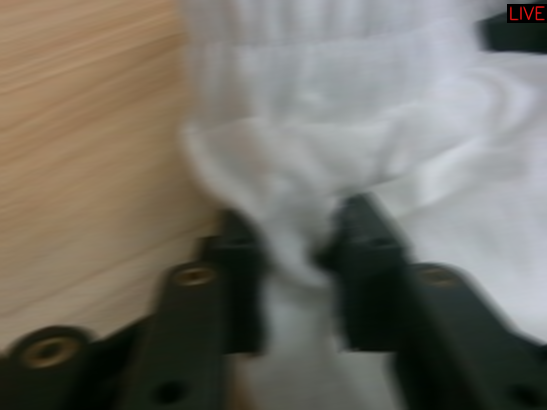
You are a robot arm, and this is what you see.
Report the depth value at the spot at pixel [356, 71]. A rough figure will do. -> about 95 mm
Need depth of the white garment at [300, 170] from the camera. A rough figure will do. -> about 88 mm
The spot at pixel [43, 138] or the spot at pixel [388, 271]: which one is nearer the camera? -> the spot at pixel [388, 271]
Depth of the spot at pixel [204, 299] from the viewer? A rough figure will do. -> about 66 mm
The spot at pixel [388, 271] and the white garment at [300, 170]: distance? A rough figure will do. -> about 29 mm
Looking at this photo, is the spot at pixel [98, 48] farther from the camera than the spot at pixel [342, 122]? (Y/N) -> Y
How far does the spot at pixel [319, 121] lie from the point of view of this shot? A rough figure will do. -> about 94 mm
